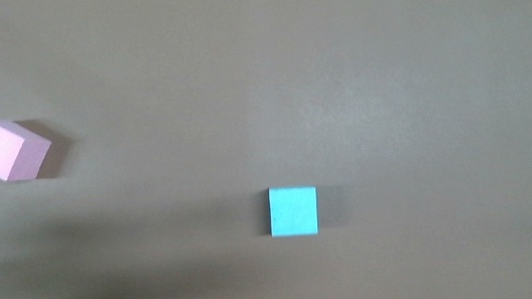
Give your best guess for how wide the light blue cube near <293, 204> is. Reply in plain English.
For the light blue cube near <293, 204>, the width is 60 mm.
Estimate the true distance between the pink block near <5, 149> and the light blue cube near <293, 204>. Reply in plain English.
The segment joining the pink block near <5, 149> and the light blue cube near <293, 204> has a length of 370 mm.
